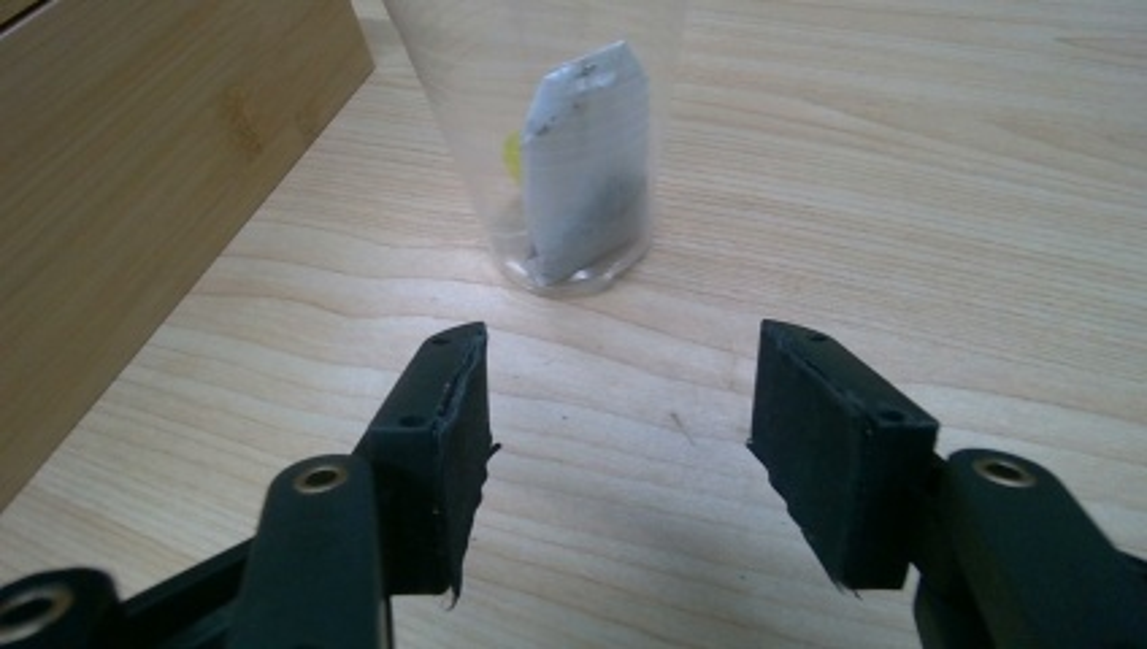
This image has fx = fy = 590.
[request] How wide is the white tea bag at pixel x=582, y=163 from the gripper's point of view? A rough figure will do.
[reply] 30 millimeters
[request] Of the white tea bag at pixel x=582, y=163 and the desk at pixel x=948, y=204, which one is farther from the camera?
[reply] the desk
[request] Estimate the real-world distance between the white tea bag at pixel x=582, y=163 and the desk at pixel x=948, y=204. A rough figure will do.
[reply] 118 millimeters
